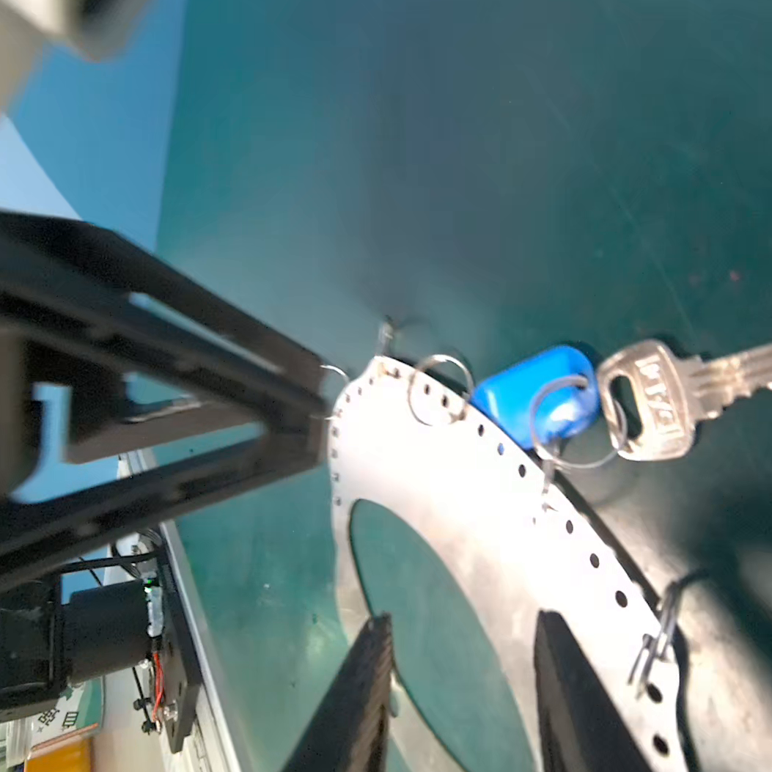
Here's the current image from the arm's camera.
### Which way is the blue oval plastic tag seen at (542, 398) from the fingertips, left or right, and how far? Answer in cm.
Right by 2.4cm.

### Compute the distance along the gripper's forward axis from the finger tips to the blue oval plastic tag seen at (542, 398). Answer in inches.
2.1in.

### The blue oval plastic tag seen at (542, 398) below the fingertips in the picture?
No.

